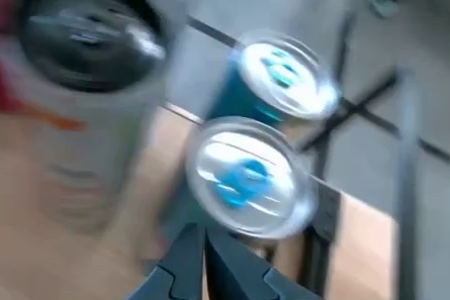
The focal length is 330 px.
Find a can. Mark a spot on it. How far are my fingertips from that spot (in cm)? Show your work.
Where the fingertips would meet: at (210, 238), depth ≈ 10.9 cm
Can: at (279, 90), depth ≈ 15.2 cm
Ahead = object depth − fingertip depth = 15.2 − 10.9 = 4.3 cm
Right of the fingertips ≈ 3.6 cm
Down from the fingertips ≈ -6.1 cm
Straight-line distance = √(ahead² + right² + down²) = √(4.3² + 3.6² + (-6.1)²) = 8.3 cm
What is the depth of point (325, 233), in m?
0.311
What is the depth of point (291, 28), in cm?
201.3
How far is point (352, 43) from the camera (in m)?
2.133
